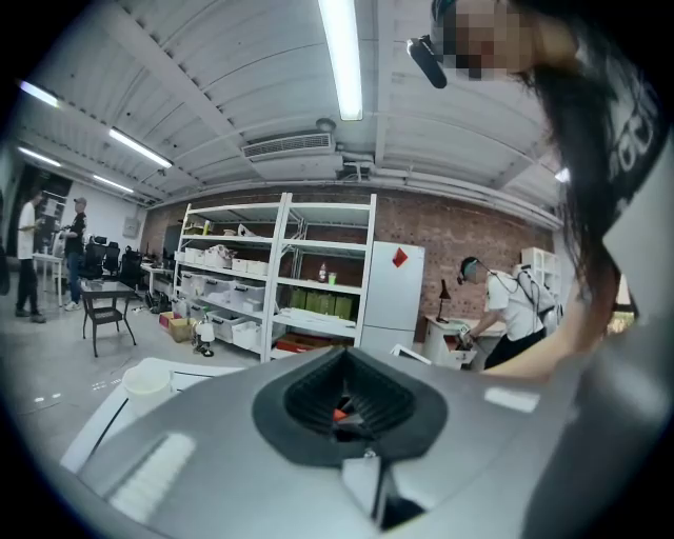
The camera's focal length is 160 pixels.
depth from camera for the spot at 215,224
Relative to the camera, the spot at 215,224 sits at a depth of 267 cm.
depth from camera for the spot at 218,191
Relative to the camera, the spot at 218,191 sits at a depth of 267 cm.
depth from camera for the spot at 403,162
Relative to the camera, the spot at 403,162 sits at a depth of 203 cm.
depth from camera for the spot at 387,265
Relative to the camera, the spot at 387,265 sits at a depth of 154 cm.
